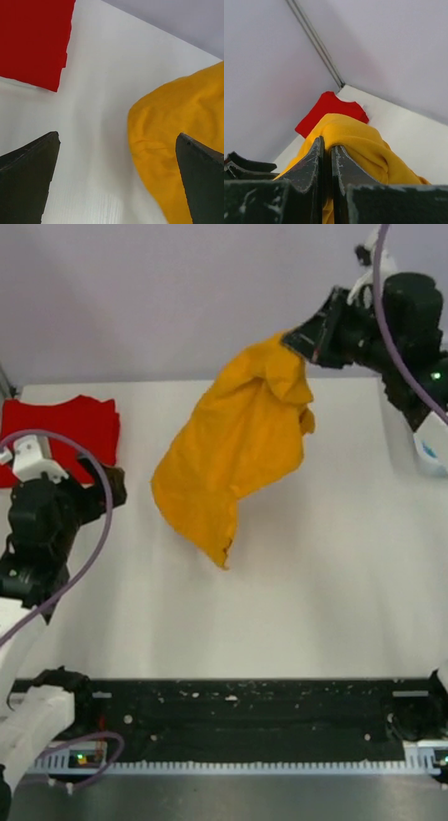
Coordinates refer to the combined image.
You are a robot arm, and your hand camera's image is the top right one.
Input: Checking: how far is the cloth at (x=356, y=140) from my camera right now? Reply in plain English.
Output: The cloth at (x=356, y=140) is at a depth of 0.13 m.
Input: Going by depth from the camera, is pixel (x=422, y=154) the nearer one relative to pixel (x=294, y=82)? Answer yes or no.
Output: Yes.
Input: What distance separates pixel (x=383, y=46) from the camera? Reply in plain English.
Output: Pixel (x=383, y=46) appears at a camera distance of 0.58 m.
